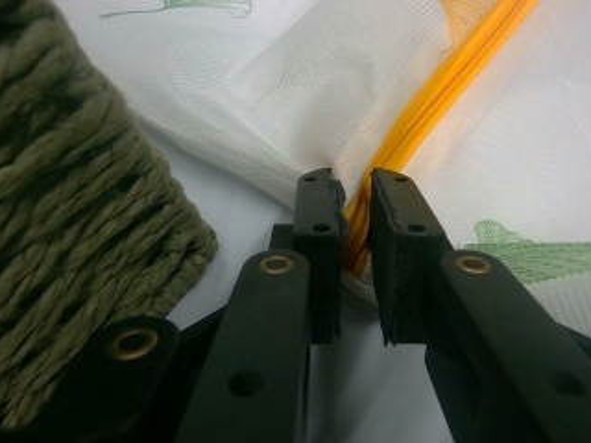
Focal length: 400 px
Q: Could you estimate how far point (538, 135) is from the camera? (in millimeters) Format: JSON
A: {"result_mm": 117}
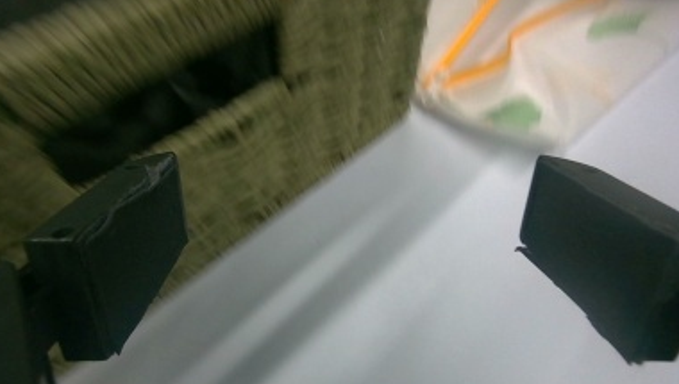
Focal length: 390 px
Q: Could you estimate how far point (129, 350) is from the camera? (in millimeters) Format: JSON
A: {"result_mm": 158}
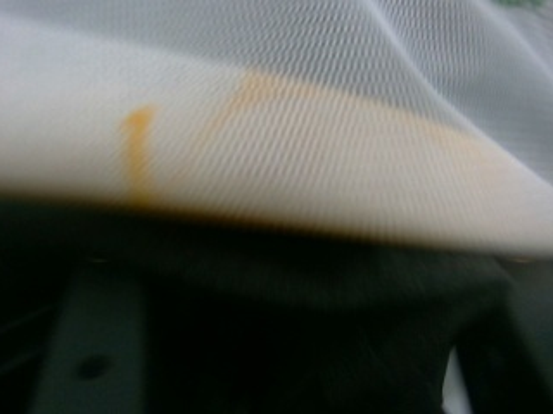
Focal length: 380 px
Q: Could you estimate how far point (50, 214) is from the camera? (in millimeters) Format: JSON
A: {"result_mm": 76}
